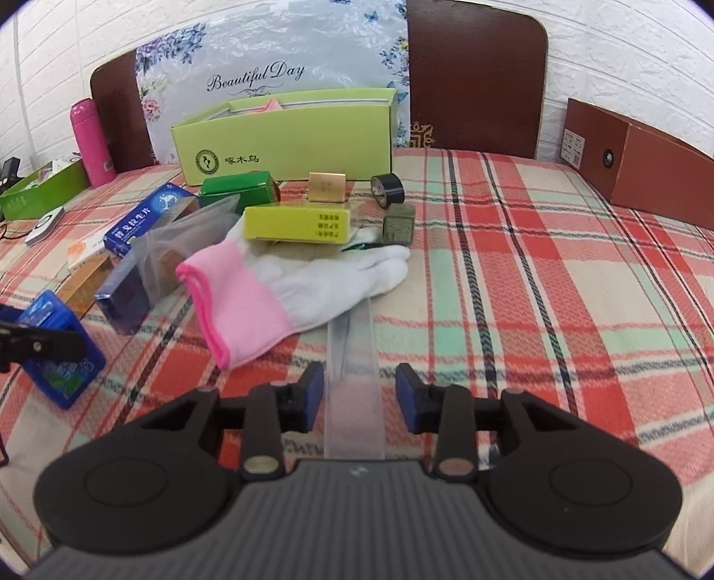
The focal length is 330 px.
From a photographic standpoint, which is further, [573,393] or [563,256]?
[563,256]

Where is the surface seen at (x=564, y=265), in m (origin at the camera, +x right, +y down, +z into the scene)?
(0.179, -0.020, 0.247)

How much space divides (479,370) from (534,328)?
0.186 feet

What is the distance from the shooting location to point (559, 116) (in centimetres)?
41.8

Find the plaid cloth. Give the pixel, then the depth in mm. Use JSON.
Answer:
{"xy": [536, 277], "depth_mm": 236}

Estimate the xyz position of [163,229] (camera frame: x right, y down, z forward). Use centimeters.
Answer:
(-13.5, -4.1, 20.0)

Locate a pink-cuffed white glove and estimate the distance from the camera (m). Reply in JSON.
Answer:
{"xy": [285, 285], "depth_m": 0.194}

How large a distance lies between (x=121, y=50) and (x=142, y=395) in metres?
0.69

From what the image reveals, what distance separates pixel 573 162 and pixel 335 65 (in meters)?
0.39

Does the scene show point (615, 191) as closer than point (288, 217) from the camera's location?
No

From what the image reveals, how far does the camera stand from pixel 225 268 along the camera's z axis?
0.574 feet

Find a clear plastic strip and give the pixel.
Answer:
(352, 356)

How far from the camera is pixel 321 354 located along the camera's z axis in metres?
0.19

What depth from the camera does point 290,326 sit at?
0.638 feet

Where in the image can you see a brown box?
[634, 160]

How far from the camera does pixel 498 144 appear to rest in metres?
0.45

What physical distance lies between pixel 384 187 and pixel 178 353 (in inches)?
9.03

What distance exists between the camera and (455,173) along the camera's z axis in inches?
14.86

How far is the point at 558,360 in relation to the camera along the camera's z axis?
0.18m

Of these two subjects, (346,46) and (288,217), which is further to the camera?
(346,46)

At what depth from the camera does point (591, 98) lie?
0.38 meters
